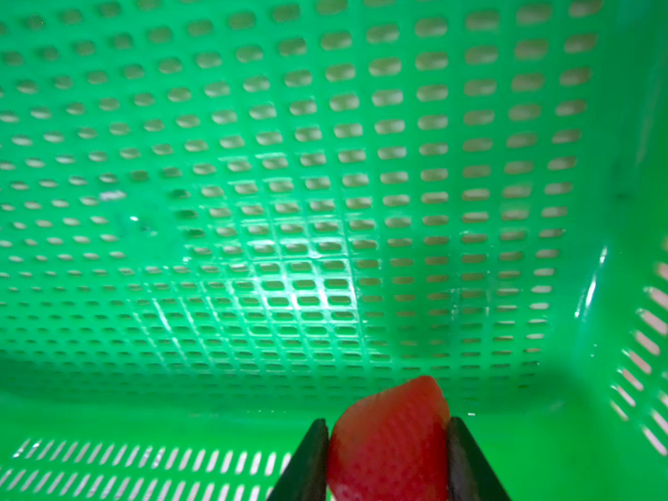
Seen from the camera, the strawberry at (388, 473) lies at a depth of 8.3 cm.
